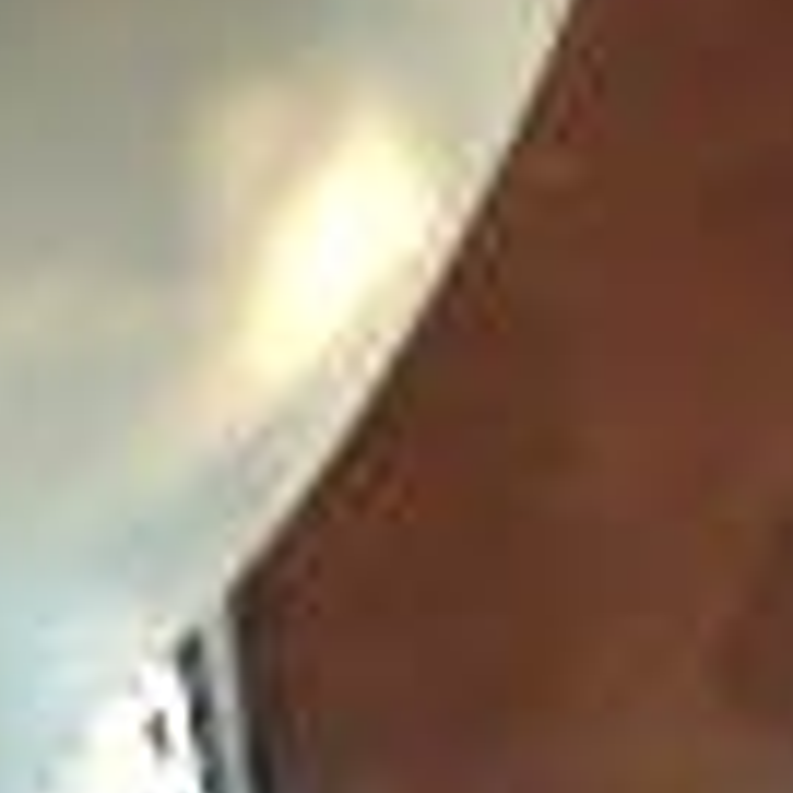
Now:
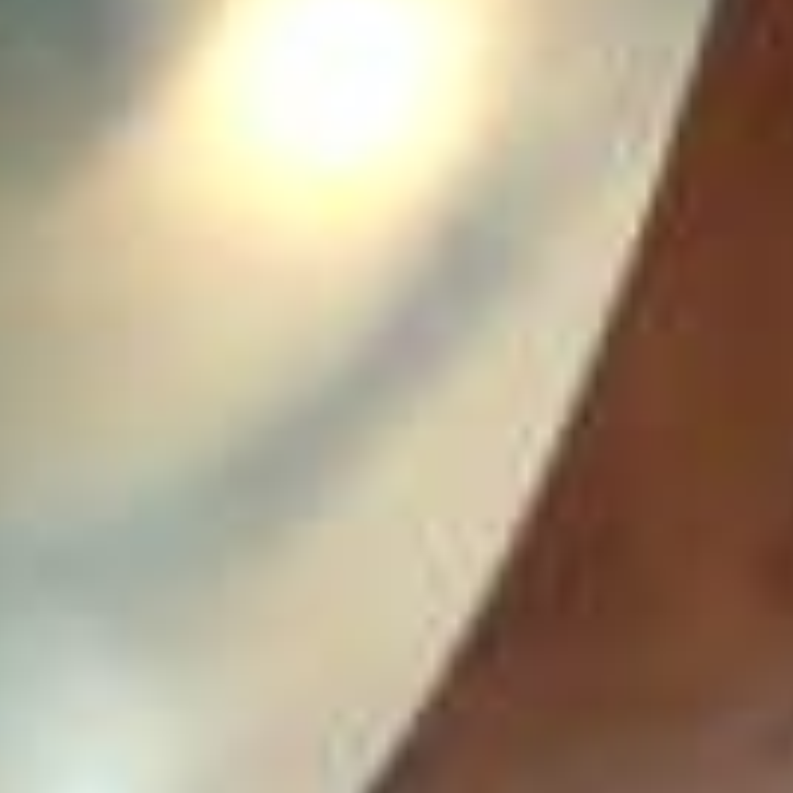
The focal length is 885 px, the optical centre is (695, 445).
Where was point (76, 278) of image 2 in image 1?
out of view
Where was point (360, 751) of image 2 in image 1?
[369, 365]
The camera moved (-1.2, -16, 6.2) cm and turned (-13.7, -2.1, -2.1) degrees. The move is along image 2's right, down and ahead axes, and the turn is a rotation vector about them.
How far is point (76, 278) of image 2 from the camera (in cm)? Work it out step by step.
In image 1: out of view, so can't triangulate
Estimated depth ≈ 11.7 cm
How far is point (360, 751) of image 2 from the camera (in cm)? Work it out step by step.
In image 1: (369, 365)
Lens distortion: too large to triangulate
Estimated depth ≈ 19.0 cm
